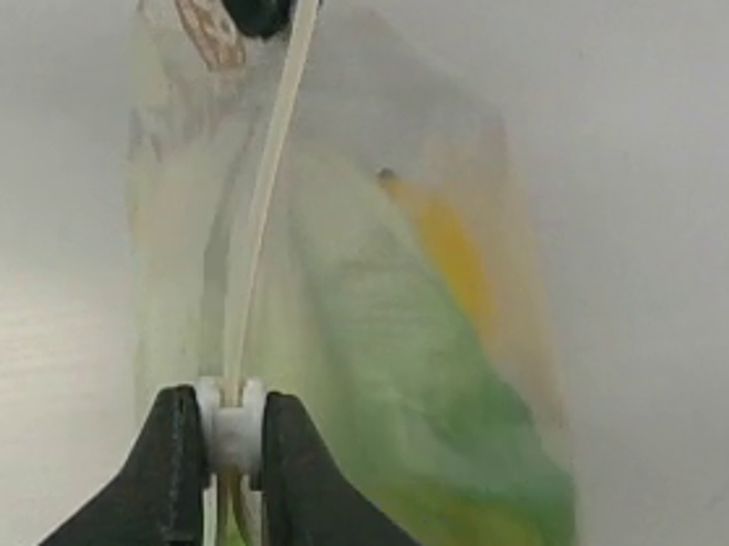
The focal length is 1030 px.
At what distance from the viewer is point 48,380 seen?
371 millimetres

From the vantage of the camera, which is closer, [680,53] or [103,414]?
[103,414]

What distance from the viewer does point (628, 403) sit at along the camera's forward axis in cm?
40.8

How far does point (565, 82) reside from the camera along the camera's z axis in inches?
17.93

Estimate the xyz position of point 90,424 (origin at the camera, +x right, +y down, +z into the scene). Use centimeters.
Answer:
(-10.1, 5.6, 36.8)

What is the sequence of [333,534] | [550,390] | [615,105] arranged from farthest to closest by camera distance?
1. [615,105]
2. [550,390]
3. [333,534]

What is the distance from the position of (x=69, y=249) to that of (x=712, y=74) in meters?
0.29

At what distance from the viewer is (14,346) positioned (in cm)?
37.3

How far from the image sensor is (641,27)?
47.3 centimetres

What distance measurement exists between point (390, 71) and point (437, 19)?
0.118 ft

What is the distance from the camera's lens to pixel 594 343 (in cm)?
41.5

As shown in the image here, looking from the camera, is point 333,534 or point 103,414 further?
point 103,414

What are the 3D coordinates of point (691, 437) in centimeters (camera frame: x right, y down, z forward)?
(12.4, 6.3, 40.8)

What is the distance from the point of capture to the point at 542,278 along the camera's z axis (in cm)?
42.1

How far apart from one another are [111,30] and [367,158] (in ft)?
0.40

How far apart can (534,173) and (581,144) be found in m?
0.03

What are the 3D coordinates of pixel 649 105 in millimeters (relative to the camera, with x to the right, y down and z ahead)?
(121, -72, 459)

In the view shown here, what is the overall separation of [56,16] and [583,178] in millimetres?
233

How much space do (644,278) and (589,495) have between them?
93 mm

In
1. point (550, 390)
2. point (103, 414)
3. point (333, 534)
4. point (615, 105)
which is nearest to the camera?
point (333, 534)

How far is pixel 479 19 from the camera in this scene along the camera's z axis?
1.509 feet

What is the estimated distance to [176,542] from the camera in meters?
0.09
